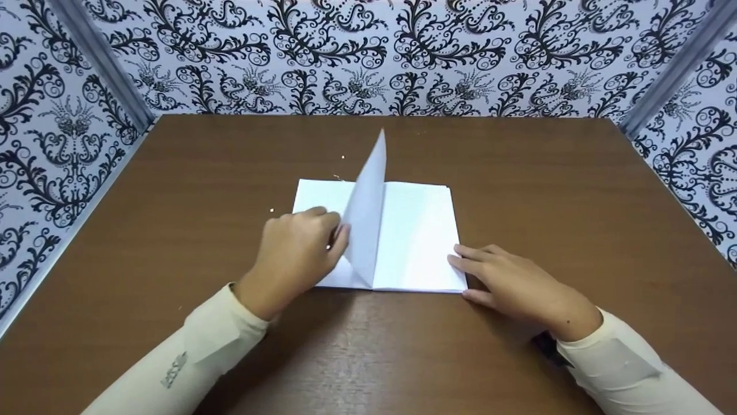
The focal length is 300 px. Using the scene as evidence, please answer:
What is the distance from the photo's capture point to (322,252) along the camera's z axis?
1.105 feet

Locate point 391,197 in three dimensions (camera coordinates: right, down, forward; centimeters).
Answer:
(4.6, -1.4, 55.0)

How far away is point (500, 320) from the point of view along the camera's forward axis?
427 mm

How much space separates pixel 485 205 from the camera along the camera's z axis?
631 mm

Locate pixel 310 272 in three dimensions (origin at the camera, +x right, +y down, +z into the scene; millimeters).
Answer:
(-62, 74, 330)

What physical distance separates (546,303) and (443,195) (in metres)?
0.265

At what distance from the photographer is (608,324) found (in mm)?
313

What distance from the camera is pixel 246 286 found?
1.028 ft

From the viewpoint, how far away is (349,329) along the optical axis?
1.408 feet

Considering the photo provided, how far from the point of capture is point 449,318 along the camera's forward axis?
0.431 m

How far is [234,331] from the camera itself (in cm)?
28.6

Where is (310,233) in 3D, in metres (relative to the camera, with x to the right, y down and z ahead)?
(-0.062, 0.031, 0.328)

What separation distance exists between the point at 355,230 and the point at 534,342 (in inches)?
11.21

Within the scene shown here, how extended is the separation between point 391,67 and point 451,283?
450 mm

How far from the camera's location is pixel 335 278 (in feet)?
1.486
